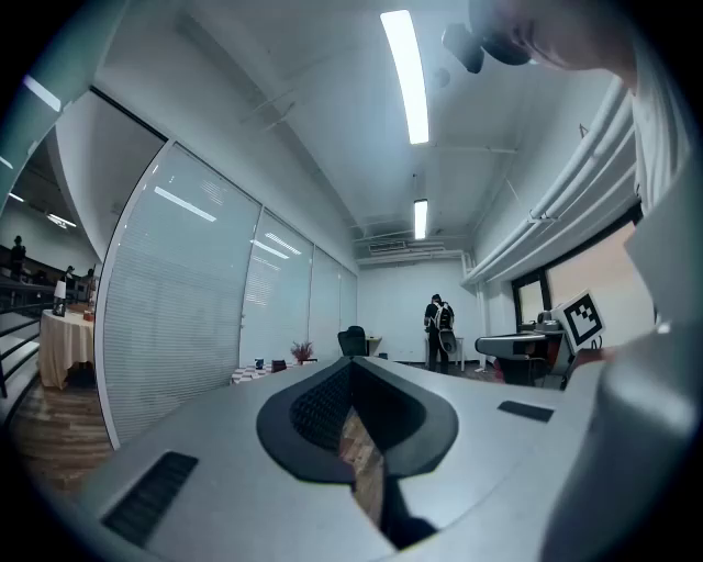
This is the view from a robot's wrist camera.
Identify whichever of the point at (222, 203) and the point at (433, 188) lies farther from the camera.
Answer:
The point at (433, 188)
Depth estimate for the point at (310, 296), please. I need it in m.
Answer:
2.43 meters
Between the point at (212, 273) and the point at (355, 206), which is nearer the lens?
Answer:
The point at (212, 273)
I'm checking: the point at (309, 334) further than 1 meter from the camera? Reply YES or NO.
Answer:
YES
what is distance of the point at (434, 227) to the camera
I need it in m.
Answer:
3.68 meters
